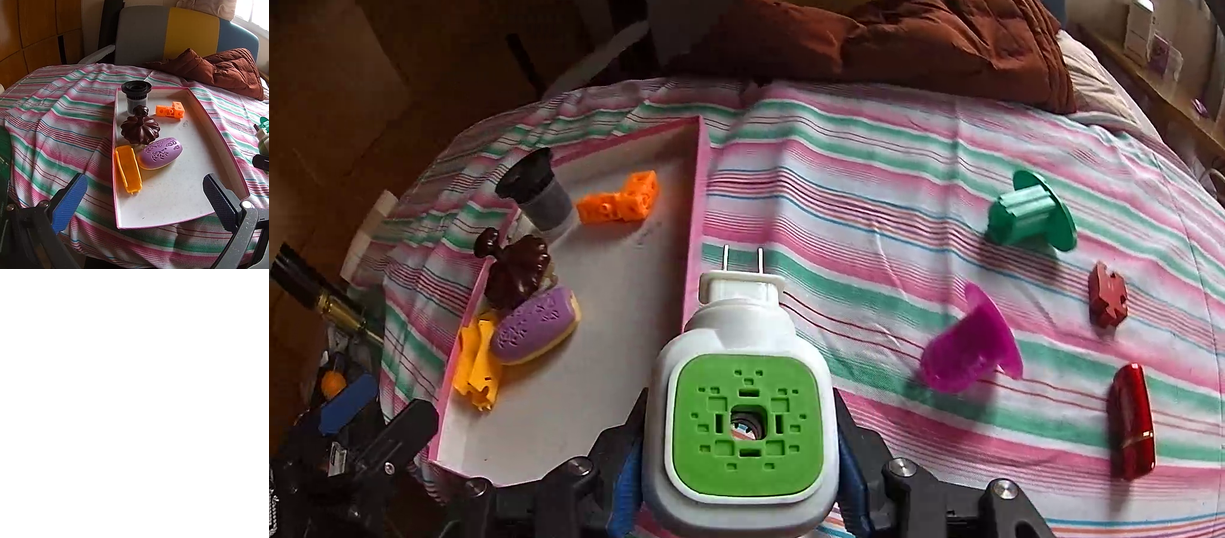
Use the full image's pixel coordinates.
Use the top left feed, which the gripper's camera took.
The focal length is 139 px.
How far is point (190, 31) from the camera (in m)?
0.733
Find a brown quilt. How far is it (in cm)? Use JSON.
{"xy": [223, 70], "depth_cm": 42.6}
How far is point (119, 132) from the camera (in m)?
0.257
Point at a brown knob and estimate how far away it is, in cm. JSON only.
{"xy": [140, 129], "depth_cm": 21.4}
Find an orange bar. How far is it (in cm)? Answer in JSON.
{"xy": [129, 170], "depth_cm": 18.5}
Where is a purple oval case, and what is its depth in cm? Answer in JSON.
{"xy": [160, 152], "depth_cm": 19.5}
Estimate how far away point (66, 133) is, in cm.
25.4
